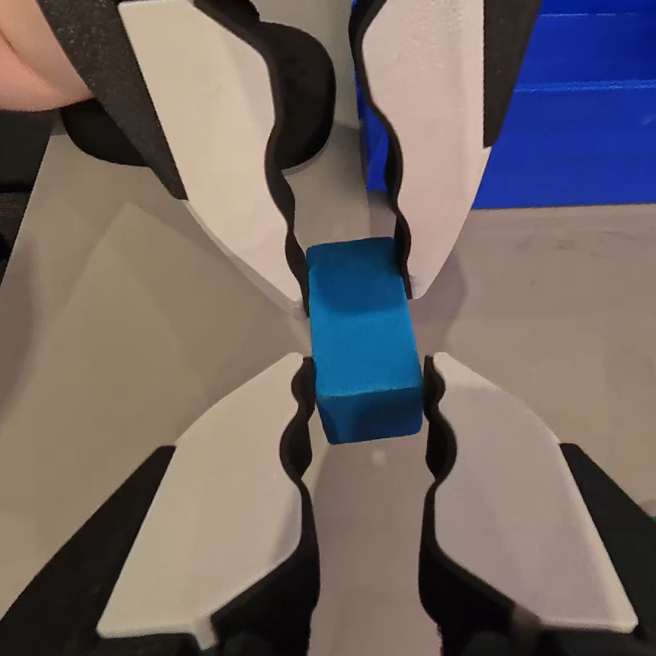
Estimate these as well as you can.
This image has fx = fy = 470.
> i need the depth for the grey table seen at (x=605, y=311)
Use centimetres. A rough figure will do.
29 centimetres
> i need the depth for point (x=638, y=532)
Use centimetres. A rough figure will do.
7 centimetres
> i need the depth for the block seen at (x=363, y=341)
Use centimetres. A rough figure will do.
14 centimetres
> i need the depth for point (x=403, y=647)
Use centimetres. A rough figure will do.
21 centimetres
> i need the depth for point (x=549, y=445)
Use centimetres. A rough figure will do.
9 centimetres
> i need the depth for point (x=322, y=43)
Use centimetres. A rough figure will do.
40 centimetres
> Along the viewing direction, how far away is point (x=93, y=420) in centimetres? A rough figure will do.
28 centimetres
